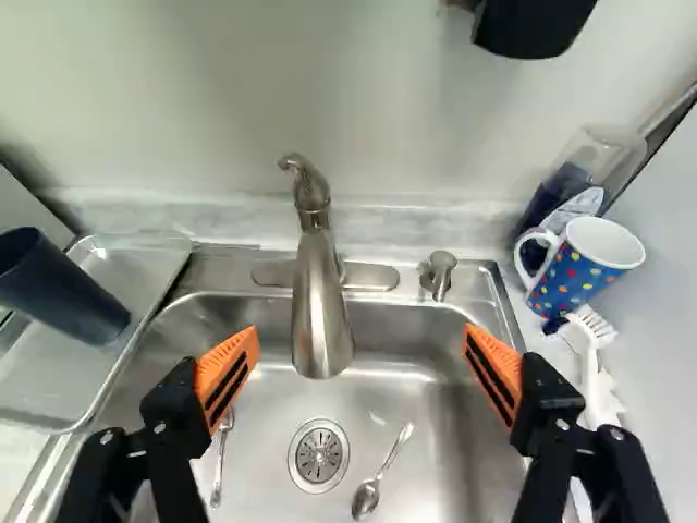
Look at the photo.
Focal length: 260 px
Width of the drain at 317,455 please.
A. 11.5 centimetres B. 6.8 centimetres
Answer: A
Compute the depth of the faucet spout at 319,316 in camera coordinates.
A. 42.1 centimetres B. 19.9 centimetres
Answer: B
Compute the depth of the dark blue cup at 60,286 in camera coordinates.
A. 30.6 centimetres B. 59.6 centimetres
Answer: A
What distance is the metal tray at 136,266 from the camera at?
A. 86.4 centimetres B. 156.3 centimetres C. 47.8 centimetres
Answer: C
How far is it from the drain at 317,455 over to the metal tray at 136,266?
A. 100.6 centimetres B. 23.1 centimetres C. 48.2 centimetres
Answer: C
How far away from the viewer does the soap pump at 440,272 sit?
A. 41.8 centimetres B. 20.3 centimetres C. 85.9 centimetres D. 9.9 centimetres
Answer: A
